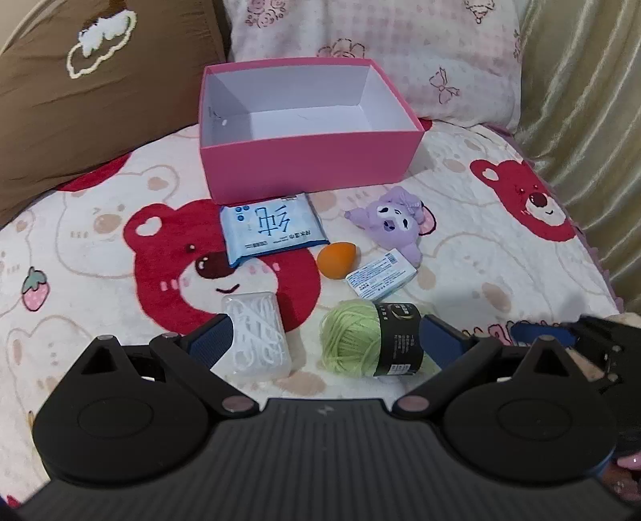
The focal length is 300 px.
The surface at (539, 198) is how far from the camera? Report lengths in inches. Depth: 18.5 inches.
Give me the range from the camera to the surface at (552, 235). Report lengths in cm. The depth is 42.4 centimetres.
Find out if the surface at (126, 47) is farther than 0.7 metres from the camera Nope
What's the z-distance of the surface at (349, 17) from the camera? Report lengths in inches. About 16.0 inches from the camera.
